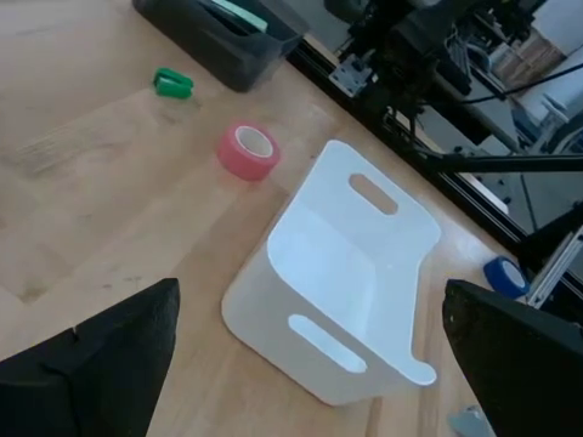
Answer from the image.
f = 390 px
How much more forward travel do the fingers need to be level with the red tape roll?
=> About 28.1 centimetres
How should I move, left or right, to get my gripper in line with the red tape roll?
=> Left
